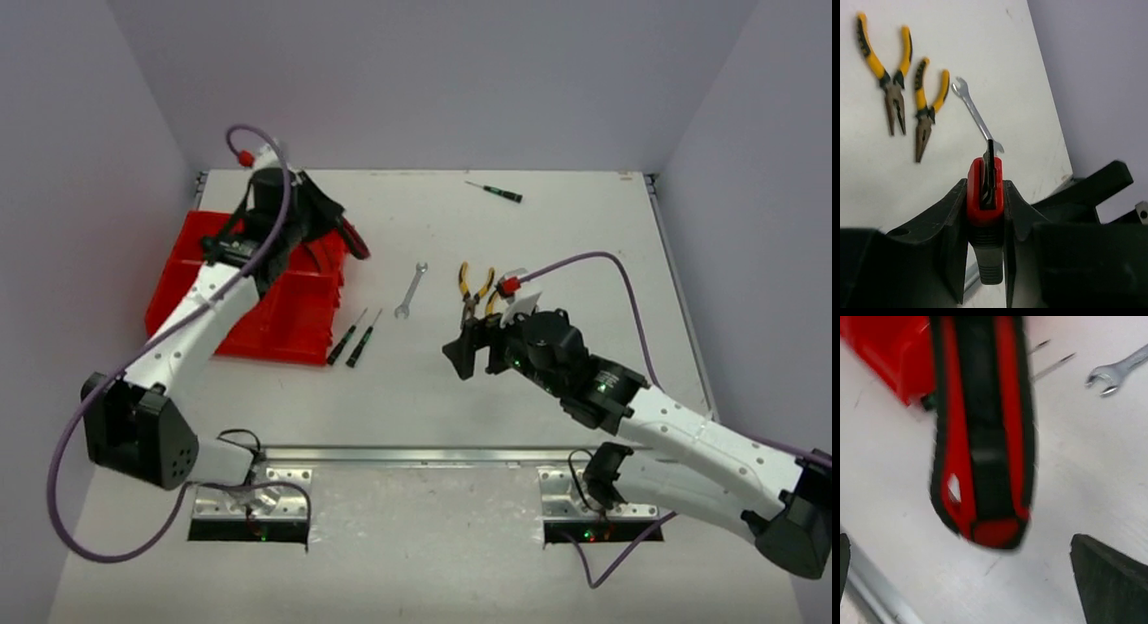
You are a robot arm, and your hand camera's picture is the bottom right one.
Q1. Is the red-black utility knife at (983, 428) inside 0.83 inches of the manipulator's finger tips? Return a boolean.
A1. False

